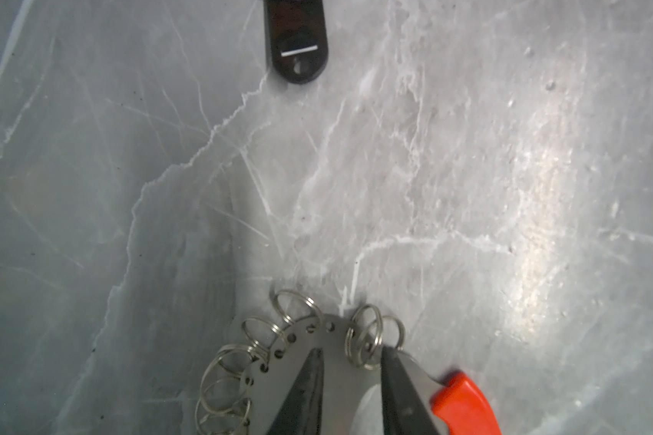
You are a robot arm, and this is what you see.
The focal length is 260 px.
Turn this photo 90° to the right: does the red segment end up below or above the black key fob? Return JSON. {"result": "below"}
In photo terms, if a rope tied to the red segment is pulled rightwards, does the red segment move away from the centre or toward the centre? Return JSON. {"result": "away from the centre"}
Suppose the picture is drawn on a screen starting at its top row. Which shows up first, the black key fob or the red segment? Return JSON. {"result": "the black key fob"}
